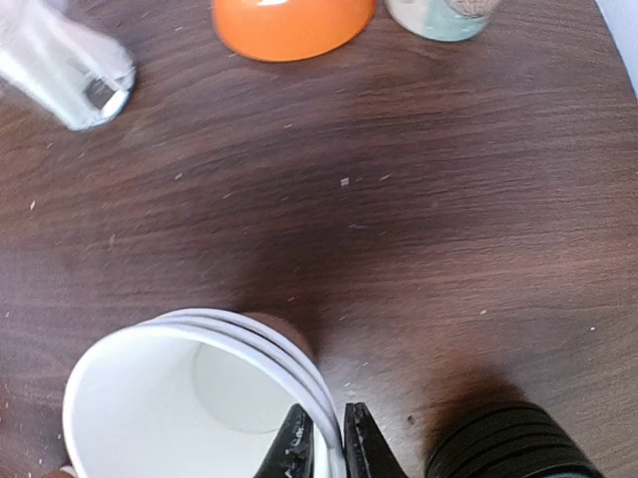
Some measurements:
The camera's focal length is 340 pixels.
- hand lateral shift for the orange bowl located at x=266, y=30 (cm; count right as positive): -3.6
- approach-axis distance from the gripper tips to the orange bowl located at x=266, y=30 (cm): 15.0
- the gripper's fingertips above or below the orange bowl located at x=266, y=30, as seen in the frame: below
